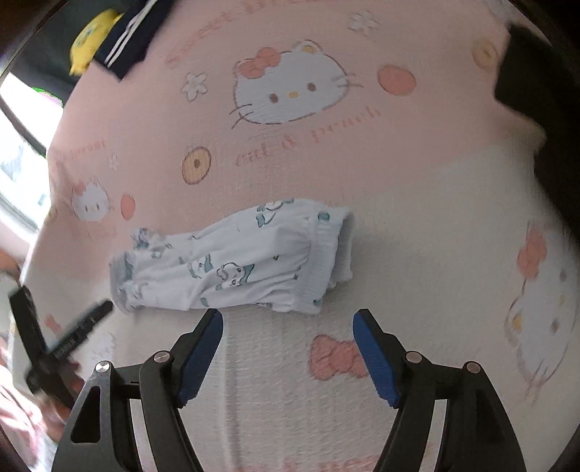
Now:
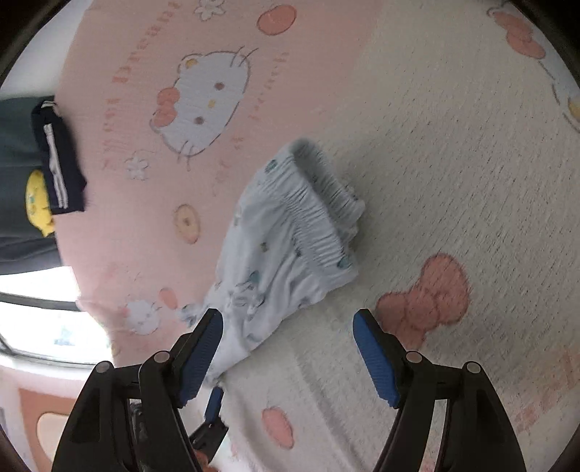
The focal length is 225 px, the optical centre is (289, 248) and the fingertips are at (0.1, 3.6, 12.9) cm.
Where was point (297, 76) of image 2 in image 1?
[371, 140]
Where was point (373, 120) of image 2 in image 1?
[393, 225]
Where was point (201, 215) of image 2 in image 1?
[211, 169]
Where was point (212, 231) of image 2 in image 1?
[212, 189]
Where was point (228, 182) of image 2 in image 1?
[255, 165]
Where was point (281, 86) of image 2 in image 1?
[353, 133]
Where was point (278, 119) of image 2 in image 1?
[332, 158]
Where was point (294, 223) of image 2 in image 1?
[307, 258]
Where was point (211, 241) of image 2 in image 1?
[204, 195]
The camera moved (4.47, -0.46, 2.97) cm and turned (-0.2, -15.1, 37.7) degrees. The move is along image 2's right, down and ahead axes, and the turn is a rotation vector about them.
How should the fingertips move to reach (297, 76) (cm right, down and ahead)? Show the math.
Match in image 1: (371, 140)
Lens distortion: significant, but it mostly cancels in the depth
Without the rotation = (371, 140) rotated by (0.2, 15.1, -37.7) degrees = (345, 79)
Shift in x = 345 - 297 = 48 px
Pixels from centre = 345 - 289 = 56 px
Depth = (focal length × move right - pixels from centre × move ahead) / shift = (225 × 4.47 - 56 × 2.97) / 48 = (1005.75 - 166.32) / 48 = 839.43 / 48 = 17.5 cm
Right of the camera ≈ 0.8 cm
Down from the camera ≈ -17.0 cm
From the fingertips = (right, down, depth) - fingertips = (0.8, -17.0, 17.5) - (0.1, 3.6, 12.9) = (0.7, -20.6, 4.6) cm
Would the fingertips close on that exact spot? no
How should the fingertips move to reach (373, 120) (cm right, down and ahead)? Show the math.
Match in image 1: (393, 225)
Lens distortion: too large to triangulate
Depth ≈ 12.1 cm
Right of the camera ≈ 5.5 cm
Down from the camera ≈ -8.3 cm
From the fingertips = (right, down, depth) - fingertips = (5.5, -8.3, 12.1) - (0.1, 3.6, 12.9) = (5.4, -11.9, -0.8) cm
Would the fingertips close on that exact spot? no
